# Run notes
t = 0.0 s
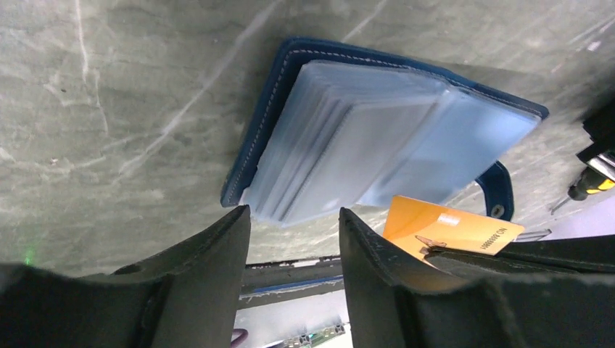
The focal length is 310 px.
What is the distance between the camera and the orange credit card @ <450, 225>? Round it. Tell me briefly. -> It's roughly 0.15 meters from the lens.
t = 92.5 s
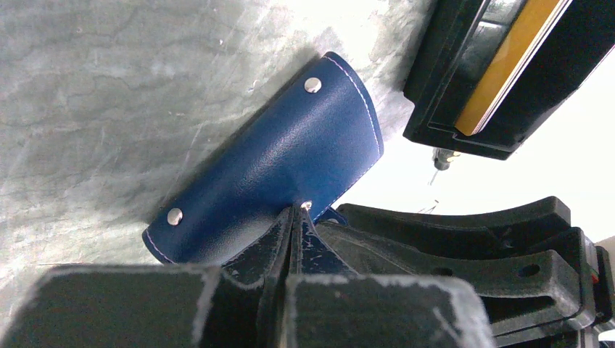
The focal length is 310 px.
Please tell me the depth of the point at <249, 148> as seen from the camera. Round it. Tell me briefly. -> Maybe 0.13 meters.
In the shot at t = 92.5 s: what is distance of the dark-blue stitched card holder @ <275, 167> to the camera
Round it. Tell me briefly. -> About 0.13 meters from the camera.
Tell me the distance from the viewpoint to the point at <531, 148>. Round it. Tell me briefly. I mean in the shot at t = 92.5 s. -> Approximately 0.64 meters.
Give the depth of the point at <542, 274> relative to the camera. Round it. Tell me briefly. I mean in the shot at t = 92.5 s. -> Approximately 0.11 meters.
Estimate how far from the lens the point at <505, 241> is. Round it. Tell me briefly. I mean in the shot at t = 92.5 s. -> Approximately 0.15 meters.
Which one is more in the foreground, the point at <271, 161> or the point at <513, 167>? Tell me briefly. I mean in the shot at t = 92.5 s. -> The point at <271, 161>, I think.
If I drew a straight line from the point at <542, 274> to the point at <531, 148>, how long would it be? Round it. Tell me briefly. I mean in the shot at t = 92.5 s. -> I get 0.66 meters.
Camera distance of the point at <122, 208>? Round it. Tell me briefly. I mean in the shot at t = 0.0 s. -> The point at <122, 208> sits about 0.16 meters away.
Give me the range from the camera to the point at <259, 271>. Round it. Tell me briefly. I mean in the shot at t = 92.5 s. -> 0.07 meters from the camera.
